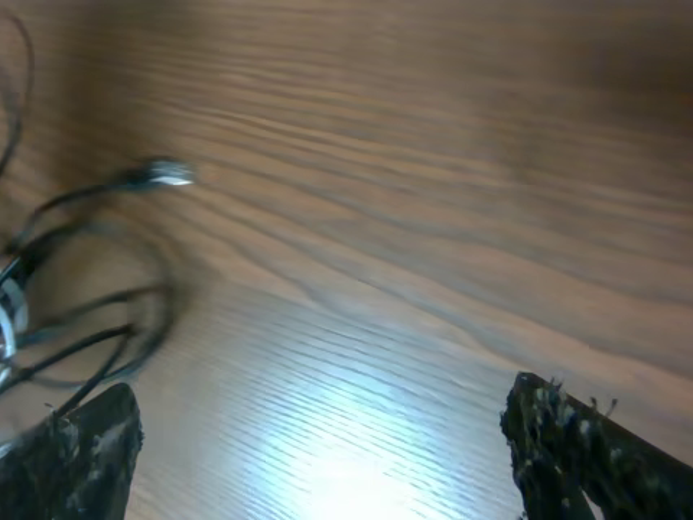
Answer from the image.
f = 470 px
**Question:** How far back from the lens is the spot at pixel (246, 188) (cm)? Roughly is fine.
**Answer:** About 26 centimetres

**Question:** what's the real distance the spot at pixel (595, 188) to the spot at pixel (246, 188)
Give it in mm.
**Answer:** About 171 millimetres

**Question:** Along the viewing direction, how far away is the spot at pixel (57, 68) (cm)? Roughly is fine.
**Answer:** About 31 centimetres

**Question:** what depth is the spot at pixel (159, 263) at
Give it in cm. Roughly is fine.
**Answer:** About 28 centimetres

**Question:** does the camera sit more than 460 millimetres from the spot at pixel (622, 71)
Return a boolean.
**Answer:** False

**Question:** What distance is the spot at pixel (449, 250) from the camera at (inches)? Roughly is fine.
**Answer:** About 9 inches

